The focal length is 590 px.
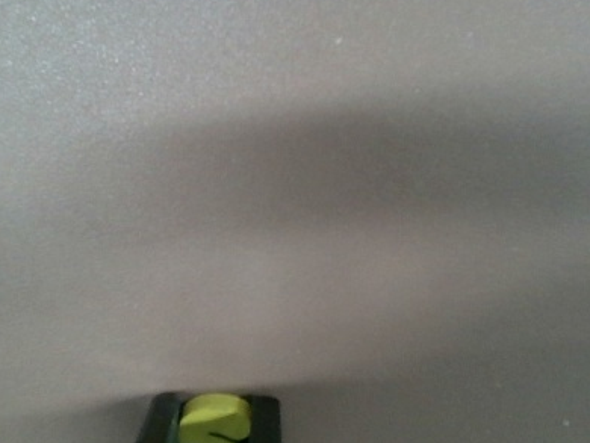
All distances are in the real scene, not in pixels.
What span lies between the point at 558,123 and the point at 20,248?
0.455 ft

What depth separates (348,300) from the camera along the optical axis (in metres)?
0.15

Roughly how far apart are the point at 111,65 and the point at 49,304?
0.06 meters

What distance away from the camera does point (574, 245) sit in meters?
0.15

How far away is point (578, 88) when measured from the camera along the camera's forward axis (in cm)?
14.4

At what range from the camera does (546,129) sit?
5.72 inches

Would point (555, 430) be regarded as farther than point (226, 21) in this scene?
Yes

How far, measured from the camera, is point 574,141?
5.75 inches

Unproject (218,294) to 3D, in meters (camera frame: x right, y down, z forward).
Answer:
(-0.020, 0.019, 0.152)

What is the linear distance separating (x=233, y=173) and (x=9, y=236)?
61mm

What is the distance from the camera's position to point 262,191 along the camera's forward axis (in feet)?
0.48

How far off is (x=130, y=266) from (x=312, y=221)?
0.05m

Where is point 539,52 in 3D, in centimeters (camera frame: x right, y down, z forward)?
(5.7, -4.0, 14.2)

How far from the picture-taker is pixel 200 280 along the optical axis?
0.15 meters

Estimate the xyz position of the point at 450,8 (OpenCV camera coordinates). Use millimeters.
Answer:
(36, -50, 139)

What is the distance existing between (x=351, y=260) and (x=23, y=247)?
8.5 centimetres

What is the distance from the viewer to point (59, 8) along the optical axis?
13.7 centimetres

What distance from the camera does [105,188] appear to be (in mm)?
146

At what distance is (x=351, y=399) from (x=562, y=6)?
11.0 centimetres

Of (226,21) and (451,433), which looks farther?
(451,433)
